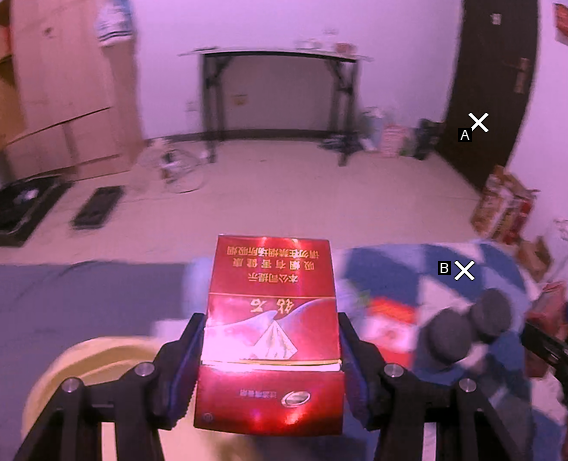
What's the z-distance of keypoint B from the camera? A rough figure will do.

0.38 metres from the camera.

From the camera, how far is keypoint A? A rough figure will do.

That's 1.52 metres.

